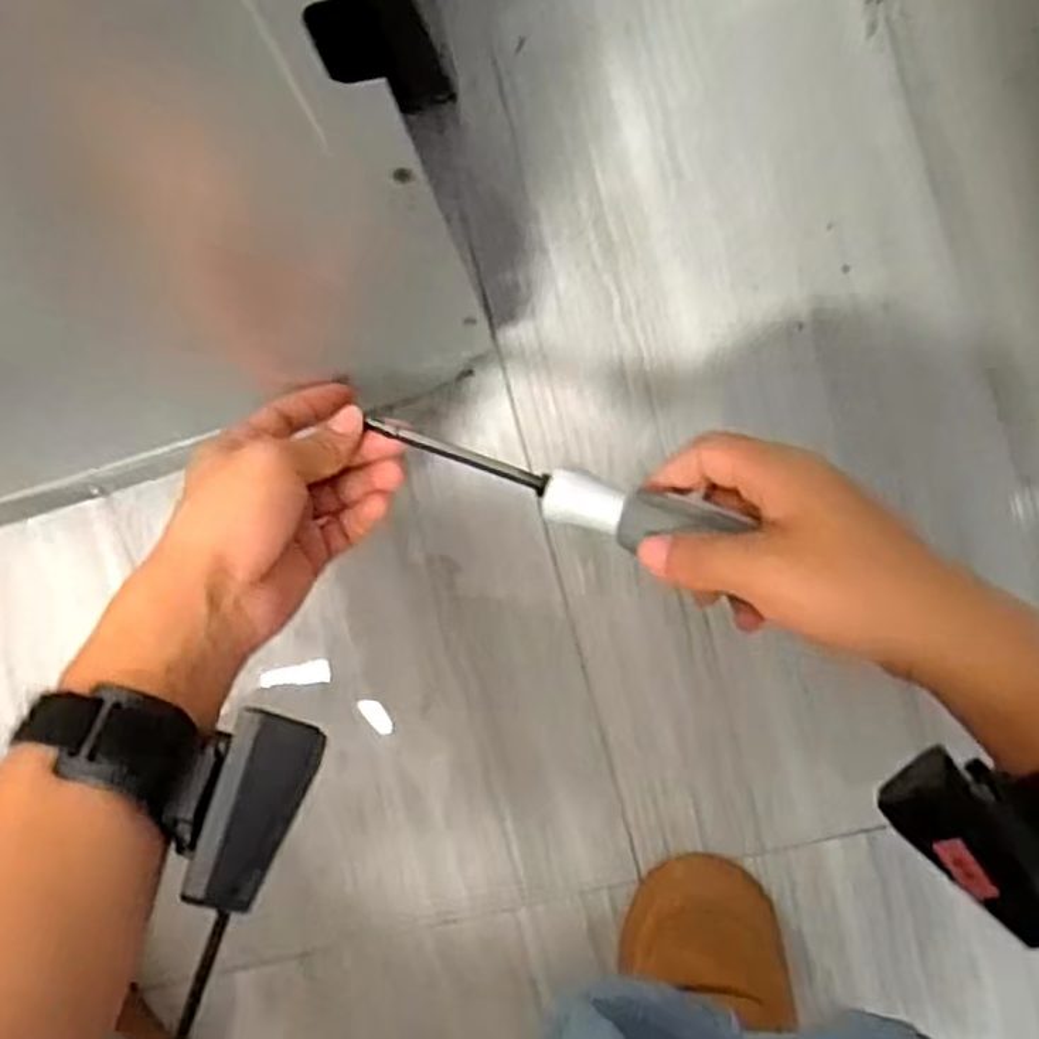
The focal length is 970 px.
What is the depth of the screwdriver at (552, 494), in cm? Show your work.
Edge pixels: (364, 425), (754, 522)
Actual size across the line of sight ≈ 17.1 cm
Size in the image = sqrt((754 - 364)^2 + (522 - 425)^2) = 402 px
Distance = focal length * actual size / size in the image = 970 * 17.1 / 402 = 41.3 cm
